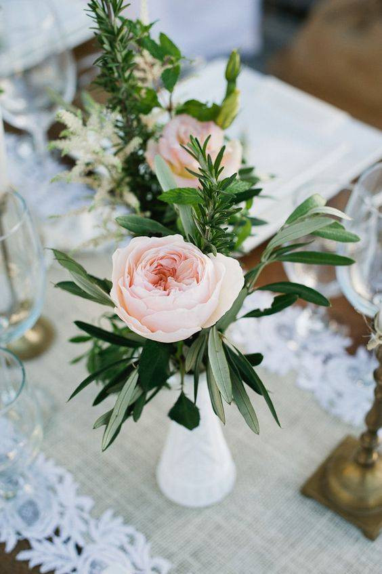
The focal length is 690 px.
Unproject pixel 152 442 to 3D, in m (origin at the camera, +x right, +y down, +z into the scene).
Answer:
(-0.05, 0.19, 0.84)

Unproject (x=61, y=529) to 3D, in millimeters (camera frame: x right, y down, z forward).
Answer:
(-140, 262, 751)

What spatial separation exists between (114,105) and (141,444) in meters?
0.40

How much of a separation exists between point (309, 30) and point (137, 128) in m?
0.96

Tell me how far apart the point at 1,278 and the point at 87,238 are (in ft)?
0.91

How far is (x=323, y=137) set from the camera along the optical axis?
3.91 feet

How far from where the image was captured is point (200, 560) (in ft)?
2.37

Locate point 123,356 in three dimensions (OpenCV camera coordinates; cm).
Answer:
(-7, 7, 72)

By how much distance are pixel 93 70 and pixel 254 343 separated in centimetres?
74

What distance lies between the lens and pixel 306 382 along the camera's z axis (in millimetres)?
893

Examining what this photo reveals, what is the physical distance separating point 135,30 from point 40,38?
509 mm

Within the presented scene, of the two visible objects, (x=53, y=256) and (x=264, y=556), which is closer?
(x=264, y=556)

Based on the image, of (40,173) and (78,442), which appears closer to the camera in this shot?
(78,442)

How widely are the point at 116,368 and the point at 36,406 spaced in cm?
10

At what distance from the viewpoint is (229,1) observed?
3027 millimetres

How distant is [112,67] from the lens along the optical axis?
0.65 m

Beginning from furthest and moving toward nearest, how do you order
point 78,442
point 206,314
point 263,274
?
1. point 263,274
2. point 78,442
3. point 206,314

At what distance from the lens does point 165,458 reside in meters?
0.77

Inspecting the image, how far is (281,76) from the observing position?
141 centimetres

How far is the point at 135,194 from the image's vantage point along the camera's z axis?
771 mm

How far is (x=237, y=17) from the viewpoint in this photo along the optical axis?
2988 millimetres

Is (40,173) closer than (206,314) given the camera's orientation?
No

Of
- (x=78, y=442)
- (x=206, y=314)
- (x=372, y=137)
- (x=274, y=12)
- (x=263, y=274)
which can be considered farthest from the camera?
(x=274, y=12)
